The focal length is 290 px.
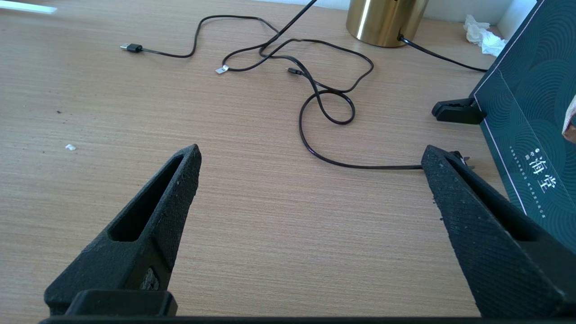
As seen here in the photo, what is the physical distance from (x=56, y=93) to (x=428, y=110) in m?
0.493

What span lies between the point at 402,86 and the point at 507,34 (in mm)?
259

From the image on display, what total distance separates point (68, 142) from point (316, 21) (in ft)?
1.361

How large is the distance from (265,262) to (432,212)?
0.598ft

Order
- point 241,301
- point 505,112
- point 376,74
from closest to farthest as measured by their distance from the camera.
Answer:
1. point 241,301
2. point 505,112
3. point 376,74

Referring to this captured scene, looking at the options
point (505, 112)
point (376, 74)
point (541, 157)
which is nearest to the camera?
point (541, 157)

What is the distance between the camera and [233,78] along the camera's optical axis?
0.407 m

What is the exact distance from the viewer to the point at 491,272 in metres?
0.078

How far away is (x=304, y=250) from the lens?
0.883 ft

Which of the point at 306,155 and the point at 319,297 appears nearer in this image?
the point at 319,297

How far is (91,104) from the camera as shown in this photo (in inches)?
14.26

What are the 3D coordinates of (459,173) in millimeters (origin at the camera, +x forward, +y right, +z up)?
(100, 59, -4)

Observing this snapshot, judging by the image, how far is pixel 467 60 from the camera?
46.2 centimetres

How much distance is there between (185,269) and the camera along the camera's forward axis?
0.253m

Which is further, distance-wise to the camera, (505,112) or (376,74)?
(376,74)

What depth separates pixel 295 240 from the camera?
275 millimetres

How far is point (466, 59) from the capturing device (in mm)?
465

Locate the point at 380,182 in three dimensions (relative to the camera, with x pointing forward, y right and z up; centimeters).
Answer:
(32.1, 10.2, -2.2)

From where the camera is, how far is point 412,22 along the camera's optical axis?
0.446 m

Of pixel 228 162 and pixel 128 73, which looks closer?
pixel 228 162

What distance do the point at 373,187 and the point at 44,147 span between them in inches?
14.50

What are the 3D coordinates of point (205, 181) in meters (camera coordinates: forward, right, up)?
(0.305, -0.088, -0.019)

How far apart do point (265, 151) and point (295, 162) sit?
3.7cm
